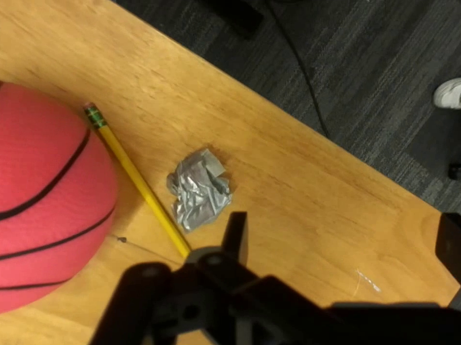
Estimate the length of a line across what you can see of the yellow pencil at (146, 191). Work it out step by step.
Physical size ≈ 12.8 cm
Endpoints: (87, 105), (189, 254)
Apparent size = √((189 - 87)² + (254 - 105)²) = 181 px
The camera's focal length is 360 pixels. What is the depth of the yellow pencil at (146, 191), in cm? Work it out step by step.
Depth = focal length × physical size / apparent size = 360 × 12.8 / 181 = 25.5 cm
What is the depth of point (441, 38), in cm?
121.3
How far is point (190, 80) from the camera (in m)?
0.249
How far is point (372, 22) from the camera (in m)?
1.151
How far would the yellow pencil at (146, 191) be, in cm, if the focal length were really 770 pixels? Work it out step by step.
Depth = focal length × physical size / apparent size = 770 × 12.8 / 181 = 54.5 cm
